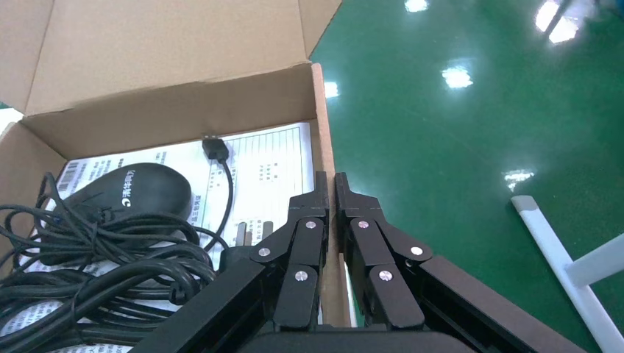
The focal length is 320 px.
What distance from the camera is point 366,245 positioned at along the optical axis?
0.328 feet

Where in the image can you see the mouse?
[118,202]
